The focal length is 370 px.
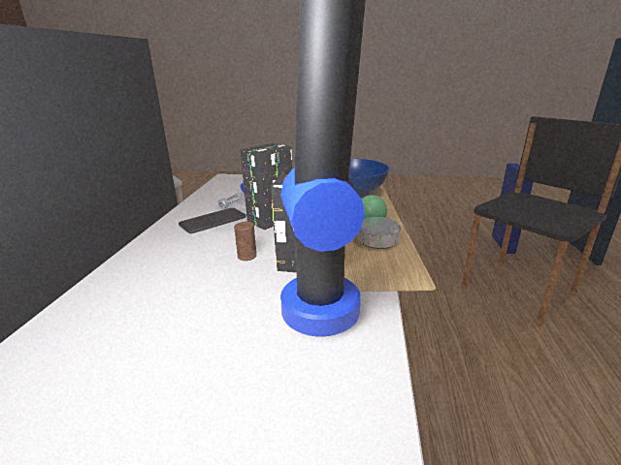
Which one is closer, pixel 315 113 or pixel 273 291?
pixel 315 113

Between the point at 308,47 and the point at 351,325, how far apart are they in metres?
0.338

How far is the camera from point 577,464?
43.42 inches

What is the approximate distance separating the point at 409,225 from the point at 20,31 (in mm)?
2434

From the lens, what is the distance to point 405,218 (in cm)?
284.1

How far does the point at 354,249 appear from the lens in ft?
2.306

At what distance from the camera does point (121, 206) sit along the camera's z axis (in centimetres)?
98.0

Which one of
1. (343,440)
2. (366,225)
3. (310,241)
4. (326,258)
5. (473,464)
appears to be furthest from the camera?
(473,464)

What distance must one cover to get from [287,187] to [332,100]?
0.406ft

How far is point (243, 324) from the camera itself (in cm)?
50.9

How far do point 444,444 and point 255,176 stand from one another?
3.431 feet

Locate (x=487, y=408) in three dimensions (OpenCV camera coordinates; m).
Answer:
(0.622, 0.619, 1.286)

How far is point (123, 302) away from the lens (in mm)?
560

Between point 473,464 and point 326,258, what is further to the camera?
point 473,464

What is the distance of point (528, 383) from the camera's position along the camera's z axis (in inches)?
54.41

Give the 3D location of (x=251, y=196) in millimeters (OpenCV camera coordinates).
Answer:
(-126, -78, 785)

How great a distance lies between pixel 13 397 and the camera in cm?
40.2
